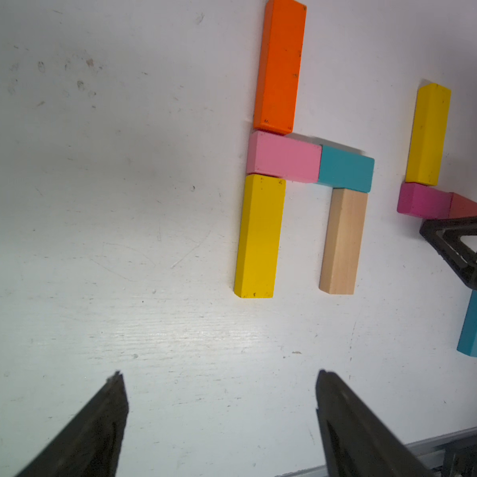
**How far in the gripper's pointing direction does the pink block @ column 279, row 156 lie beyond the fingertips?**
14.4 centimeters.

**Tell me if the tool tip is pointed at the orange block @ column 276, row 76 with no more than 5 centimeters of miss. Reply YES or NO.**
NO.

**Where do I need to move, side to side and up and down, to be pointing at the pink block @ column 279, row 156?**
4.0 centimeters to the right, 4.7 centimeters up.

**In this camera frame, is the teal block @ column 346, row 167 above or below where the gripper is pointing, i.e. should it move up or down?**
Up.

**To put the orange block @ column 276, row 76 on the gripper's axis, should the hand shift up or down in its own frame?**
Up.

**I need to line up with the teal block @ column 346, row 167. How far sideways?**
10.1 centimeters to the right.

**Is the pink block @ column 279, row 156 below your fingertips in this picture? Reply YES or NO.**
NO.

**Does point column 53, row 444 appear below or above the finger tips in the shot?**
Below.

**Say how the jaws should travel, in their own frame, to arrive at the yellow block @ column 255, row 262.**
2.2 centimeters to the right, 2.3 centimeters down, 11.4 centimeters forward.

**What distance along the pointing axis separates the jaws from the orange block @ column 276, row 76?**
16.3 centimeters.

